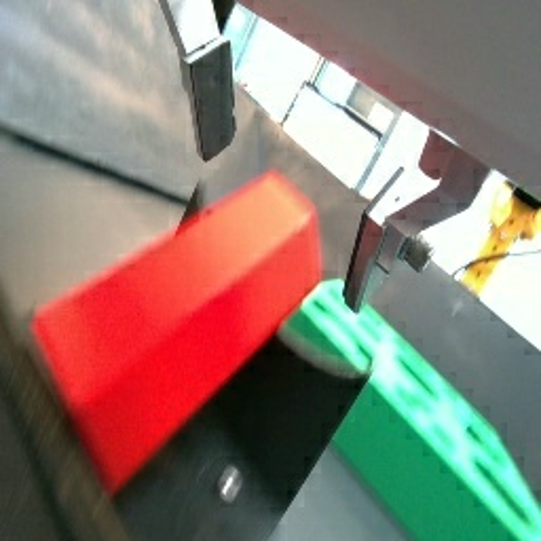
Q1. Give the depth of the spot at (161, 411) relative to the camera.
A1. 0.101 m.

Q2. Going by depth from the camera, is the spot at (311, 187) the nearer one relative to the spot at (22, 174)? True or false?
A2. false

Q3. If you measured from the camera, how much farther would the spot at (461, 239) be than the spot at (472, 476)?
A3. My estimate is 1.380 m.

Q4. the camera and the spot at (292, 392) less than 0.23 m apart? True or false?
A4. true

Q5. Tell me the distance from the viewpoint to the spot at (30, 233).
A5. It's roughly 0.197 m from the lens.

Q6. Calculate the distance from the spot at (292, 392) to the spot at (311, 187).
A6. approx 0.504 m

